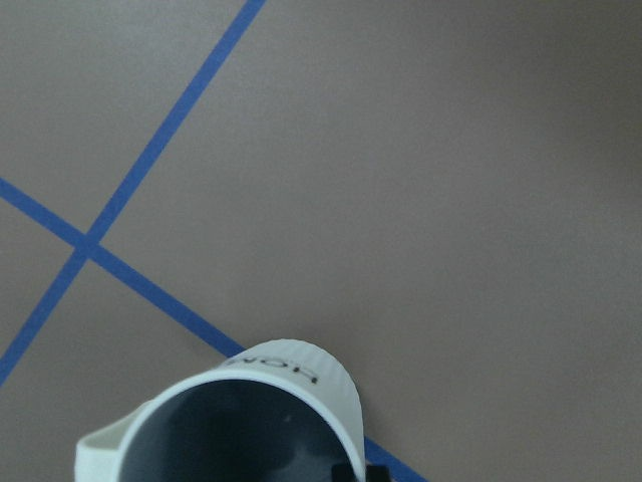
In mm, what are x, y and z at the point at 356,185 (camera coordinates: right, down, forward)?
(20, -31, 267)

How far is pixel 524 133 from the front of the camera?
26.2 centimetres

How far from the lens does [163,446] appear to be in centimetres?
17.6

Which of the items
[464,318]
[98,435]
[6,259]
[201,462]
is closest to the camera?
[98,435]

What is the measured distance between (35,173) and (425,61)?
24.4cm

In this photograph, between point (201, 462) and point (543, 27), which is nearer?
point (201, 462)

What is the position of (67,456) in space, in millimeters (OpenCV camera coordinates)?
(-145, 124, 264)

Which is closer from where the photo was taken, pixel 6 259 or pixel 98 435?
pixel 98 435

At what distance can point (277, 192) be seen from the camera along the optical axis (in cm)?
27.0

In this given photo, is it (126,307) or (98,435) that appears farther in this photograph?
(126,307)

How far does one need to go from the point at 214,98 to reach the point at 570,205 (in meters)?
0.213

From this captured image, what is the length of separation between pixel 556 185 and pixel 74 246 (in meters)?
0.280

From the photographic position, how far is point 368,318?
0.259 m

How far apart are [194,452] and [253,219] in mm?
126

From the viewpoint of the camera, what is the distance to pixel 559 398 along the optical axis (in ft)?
0.810

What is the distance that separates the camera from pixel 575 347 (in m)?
0.249

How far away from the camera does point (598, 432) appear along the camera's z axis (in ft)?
0.799

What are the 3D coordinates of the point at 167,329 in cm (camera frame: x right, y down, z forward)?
(-8.9, 5.2, 26.7)

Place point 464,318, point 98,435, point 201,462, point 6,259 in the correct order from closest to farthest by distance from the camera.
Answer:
point 98,435, point 201,462, point 464,318, point 6,259

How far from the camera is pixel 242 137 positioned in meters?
0.274

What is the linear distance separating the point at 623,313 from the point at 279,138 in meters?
0.213

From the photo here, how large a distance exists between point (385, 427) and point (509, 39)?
0.755ft

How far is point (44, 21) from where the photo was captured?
0.956ft
